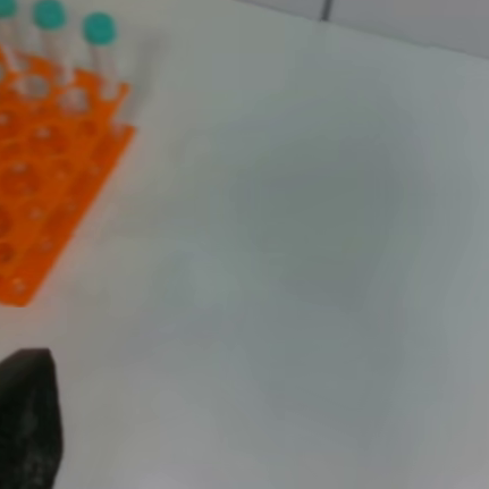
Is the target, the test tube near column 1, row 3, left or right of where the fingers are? left
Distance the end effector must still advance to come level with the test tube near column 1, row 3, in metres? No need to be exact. 0.38 metres
